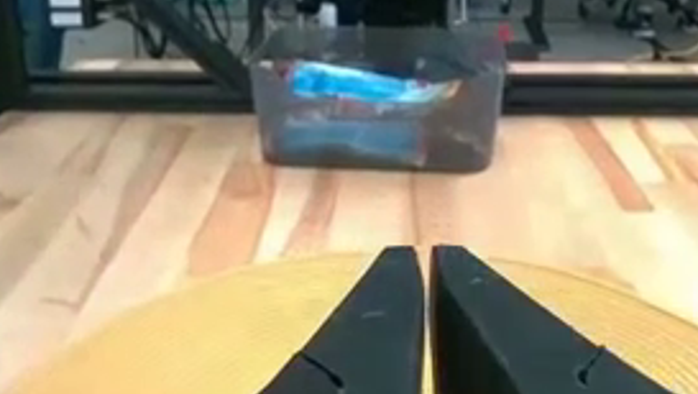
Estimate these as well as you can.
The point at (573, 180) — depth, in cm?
61.2cm
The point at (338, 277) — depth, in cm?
48.0cm
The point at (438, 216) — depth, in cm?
55.8cm
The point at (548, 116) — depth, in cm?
75.0cm
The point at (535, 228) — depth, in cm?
54.1cm
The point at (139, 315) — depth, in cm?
44.3cm
